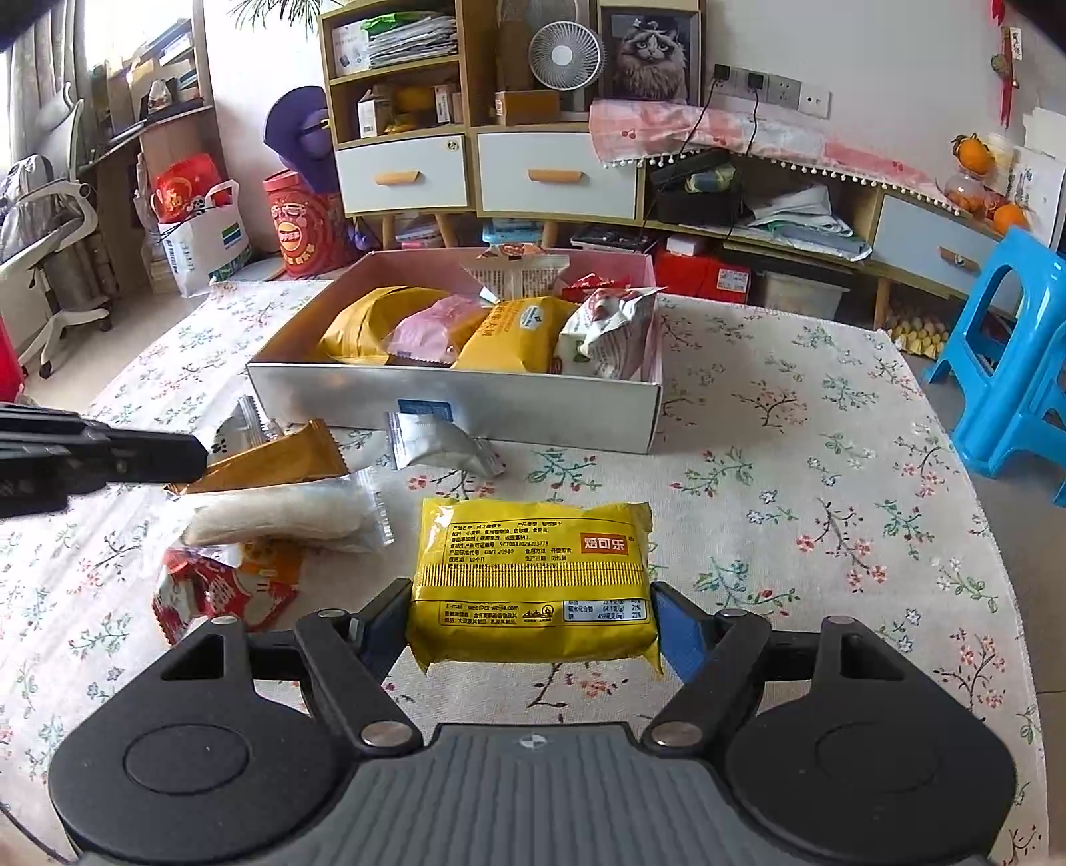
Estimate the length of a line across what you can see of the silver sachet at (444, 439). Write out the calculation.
True size ~ 2.5 cm
Opposite edges: (442, 467), (447, 420)
Size in pixels = sqrt((447 - 442)**2 + (467 - 420)**2) = 47 px
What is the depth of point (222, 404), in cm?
33.3
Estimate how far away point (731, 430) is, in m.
0.284
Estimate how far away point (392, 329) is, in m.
0.319
